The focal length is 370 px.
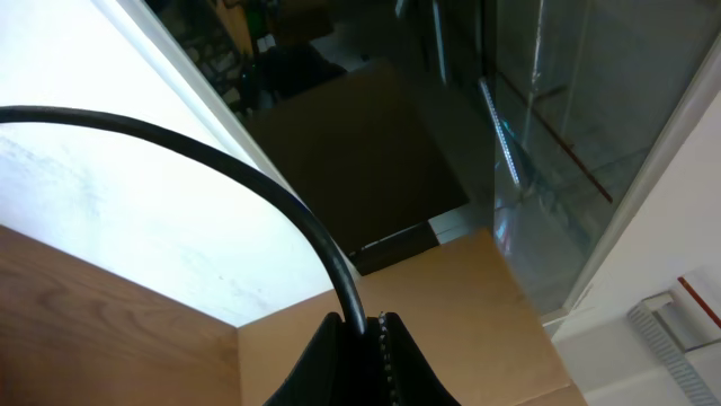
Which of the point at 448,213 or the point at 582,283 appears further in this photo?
the point at 582,283

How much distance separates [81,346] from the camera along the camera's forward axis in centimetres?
59.4

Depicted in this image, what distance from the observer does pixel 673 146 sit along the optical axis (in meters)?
0.964

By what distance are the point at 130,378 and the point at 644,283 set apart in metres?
2.589

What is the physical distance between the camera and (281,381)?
37.34 inches

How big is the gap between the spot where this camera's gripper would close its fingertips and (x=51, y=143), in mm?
563

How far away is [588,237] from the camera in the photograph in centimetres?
159.9

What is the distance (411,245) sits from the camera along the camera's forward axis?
40.09 inches

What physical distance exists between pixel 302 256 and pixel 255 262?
10.9 centimetres

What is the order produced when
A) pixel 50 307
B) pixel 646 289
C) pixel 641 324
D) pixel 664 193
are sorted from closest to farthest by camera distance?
pixel 50 307 < pixel 664 193 < pixel 646 289 < pixel 641 324

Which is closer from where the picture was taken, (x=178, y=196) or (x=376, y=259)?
(x=178, y=196)

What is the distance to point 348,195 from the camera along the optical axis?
1.028m

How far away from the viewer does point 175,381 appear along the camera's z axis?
759 mm

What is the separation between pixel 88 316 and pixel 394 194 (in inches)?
30.75

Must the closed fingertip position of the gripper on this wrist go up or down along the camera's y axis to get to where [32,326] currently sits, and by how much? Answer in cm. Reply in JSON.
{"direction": "down", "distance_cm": 14.7}

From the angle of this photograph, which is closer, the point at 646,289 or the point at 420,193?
the point at 420,193

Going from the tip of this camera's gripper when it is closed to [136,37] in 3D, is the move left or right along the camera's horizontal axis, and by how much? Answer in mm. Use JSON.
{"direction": "left", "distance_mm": 254}

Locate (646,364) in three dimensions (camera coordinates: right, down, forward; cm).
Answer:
(213.8, 122.0, 273.6)

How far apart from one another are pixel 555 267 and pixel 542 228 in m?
0.336

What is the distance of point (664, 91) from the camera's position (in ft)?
2.927

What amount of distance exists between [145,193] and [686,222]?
184.9 cm

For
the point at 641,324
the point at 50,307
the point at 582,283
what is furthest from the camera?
the point at 641,324

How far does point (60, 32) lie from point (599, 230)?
1.724 meters

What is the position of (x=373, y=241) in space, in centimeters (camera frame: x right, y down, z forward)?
(3.1, 11.4, 108.8)

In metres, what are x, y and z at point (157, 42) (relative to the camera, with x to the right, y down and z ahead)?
(-0.243, -0.190, 0.428)

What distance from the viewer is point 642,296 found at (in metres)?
2.418

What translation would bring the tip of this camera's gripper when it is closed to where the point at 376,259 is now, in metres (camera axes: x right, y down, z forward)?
(0.039, 0.124, 0.928)
